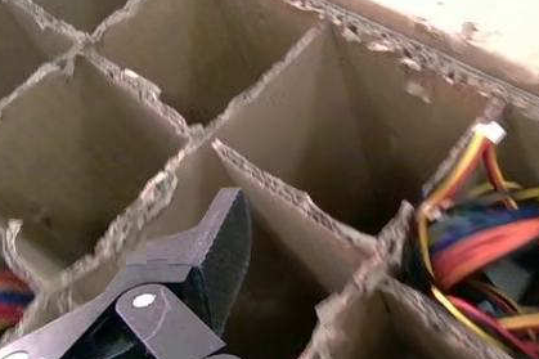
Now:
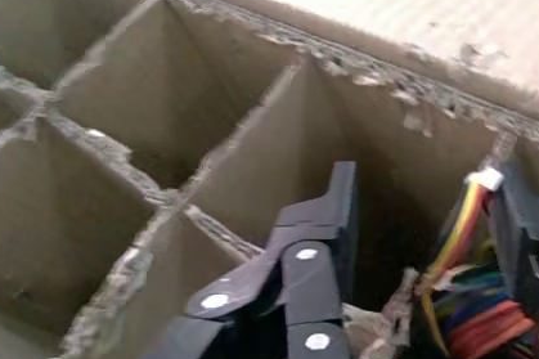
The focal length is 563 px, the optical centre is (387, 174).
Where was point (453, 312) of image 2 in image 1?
[440, 239]
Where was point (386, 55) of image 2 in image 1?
[397, 26]
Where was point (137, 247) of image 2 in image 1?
[166, 171]
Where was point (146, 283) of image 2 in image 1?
[170, 203]
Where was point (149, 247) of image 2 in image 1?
[176, 172]
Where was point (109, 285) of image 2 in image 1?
[139, 200]
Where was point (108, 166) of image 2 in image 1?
[142, 102]
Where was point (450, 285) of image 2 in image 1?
[441, 215]
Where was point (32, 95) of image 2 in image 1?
[71, 36]
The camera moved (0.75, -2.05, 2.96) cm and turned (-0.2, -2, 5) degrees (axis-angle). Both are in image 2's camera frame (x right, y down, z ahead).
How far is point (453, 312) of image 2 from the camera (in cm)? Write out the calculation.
In image 1: (440, 239)
Lens distortion: small
Corrected for the turn = (440, 239) rotated by (0.2, 2, -5) degrees = (465, 232)
Disparity in y = 232 - 312 = -80 px
Pixels from centre = 232 - 174 = 58 px
Depth = (focal length × move down - pixels from centre × move ahead) / disparity = (563 × (-2.05) - 58 × 2.96) / (-80) = (-1154.15 - 171.68) / (-80) = -1325.83 / (-80) = 16.6 cm
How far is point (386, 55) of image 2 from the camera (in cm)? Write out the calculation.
In image 1: (397, 26)
Lens distortion: small
Corrected for the turn = (397, 26) rotated by (0.2, 2, -5) degrees = (404, 23)
Disparity in y = 23 - 55 = -32 px
Pixels from centre = 23 - 174 = -151 px
Depth = (focal length × move down - pixels from centre × move ahead) / disparity = (563 × (-2.05) - (-151) × 2.96) / (-32) = (-1154.15 - (-446.96)) / (-32) = -707.19 / (-32) = 22.1 cm
